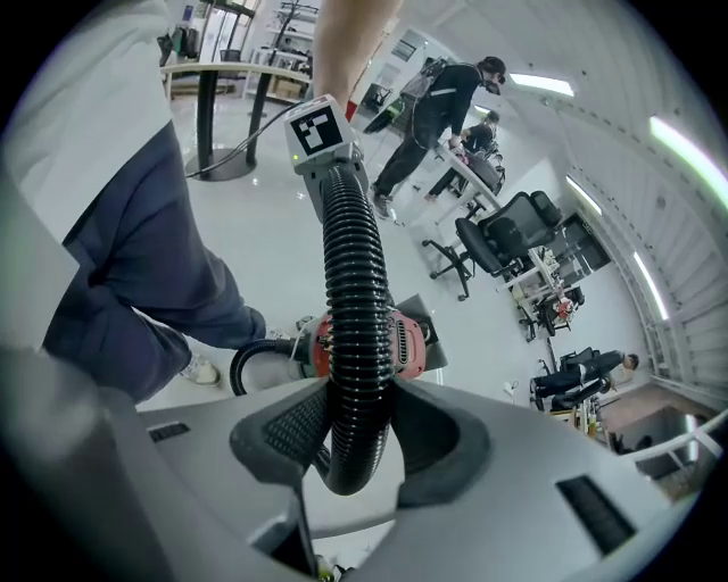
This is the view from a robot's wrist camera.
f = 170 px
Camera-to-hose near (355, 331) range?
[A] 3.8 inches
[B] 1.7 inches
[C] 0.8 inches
A
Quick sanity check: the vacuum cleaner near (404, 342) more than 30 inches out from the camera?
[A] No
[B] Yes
A
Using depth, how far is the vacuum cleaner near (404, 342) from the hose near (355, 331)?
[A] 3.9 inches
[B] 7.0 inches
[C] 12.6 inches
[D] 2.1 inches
C
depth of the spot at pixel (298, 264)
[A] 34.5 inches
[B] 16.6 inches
A
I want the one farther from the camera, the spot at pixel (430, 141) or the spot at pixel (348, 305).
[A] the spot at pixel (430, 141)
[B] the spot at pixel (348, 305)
A
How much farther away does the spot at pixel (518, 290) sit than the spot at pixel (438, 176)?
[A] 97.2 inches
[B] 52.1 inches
B
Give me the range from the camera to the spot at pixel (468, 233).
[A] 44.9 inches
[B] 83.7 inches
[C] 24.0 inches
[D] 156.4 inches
A
